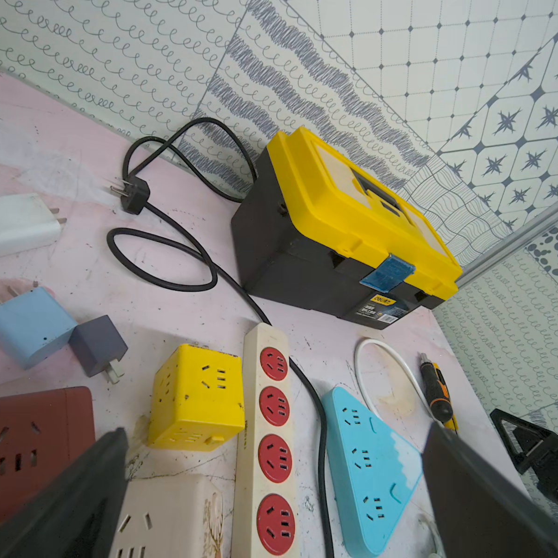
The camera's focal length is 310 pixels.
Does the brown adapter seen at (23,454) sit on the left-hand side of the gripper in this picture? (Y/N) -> Y
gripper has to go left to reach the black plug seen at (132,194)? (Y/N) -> Y
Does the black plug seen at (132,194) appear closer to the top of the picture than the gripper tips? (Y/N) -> Y
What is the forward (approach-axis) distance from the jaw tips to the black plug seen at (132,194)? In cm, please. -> Roughly 30.4 cm
